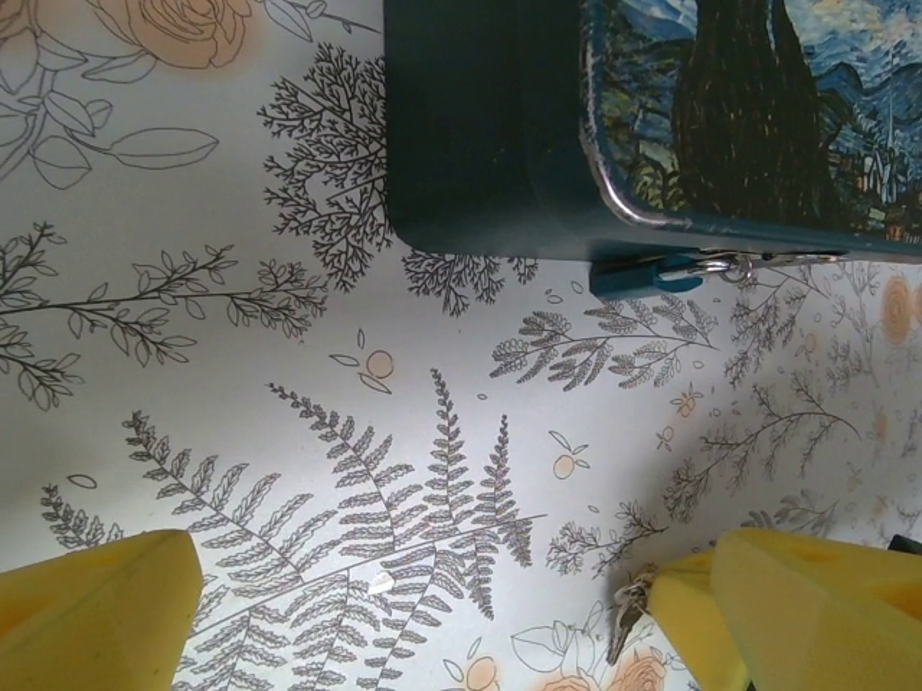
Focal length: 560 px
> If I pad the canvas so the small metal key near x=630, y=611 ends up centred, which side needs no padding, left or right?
left
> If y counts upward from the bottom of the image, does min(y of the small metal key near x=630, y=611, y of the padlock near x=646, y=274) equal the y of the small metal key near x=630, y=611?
yes
